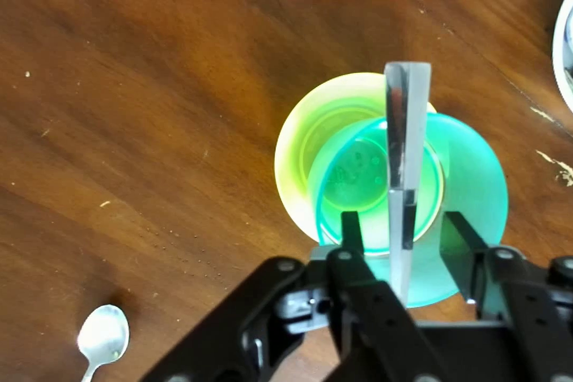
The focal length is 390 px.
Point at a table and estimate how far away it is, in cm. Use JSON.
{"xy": [175, 159], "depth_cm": 28.7}
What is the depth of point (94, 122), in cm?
27.4
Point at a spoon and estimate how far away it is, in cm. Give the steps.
Location: (102, 336)
Opposite edges: (77, 345), (129, 339)
Size in pixels = sqrt((129 - 77)^2 + (345 - 339)^2) = 52 px
Real size: about 4.0 cm
Distance = focal length * real size / size in pixels = 390 * 4.0 / 52 = 30.0 cm
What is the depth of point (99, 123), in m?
0.275
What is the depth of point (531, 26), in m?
0.312
